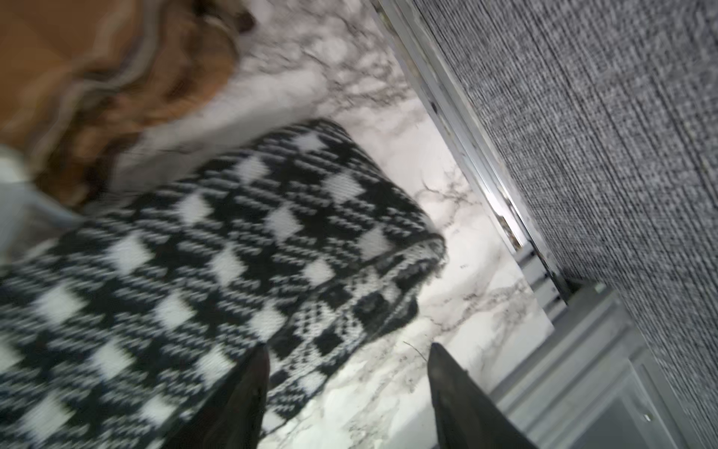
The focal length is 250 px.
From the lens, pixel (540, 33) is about 21 centimeters away.
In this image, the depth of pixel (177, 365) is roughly 15 centimeters.
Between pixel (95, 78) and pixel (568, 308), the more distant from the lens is pixel (568, 308).
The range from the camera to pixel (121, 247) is 14 centimeters.
